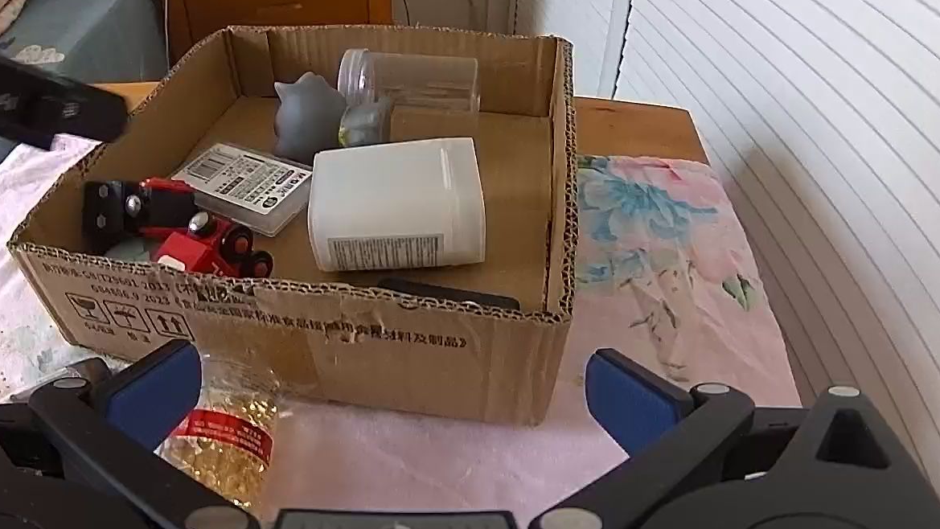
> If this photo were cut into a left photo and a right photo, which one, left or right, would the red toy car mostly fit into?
left
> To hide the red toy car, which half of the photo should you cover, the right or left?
left
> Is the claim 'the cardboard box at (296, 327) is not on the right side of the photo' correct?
yes
